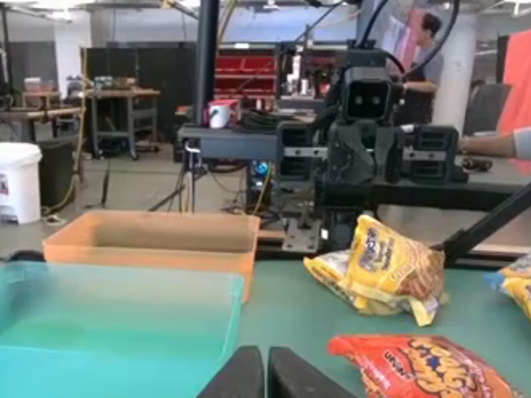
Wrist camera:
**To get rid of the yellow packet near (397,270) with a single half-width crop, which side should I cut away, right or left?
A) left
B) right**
B) right

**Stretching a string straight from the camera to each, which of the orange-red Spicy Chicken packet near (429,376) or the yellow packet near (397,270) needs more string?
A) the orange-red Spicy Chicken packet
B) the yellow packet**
B) the yellow packet

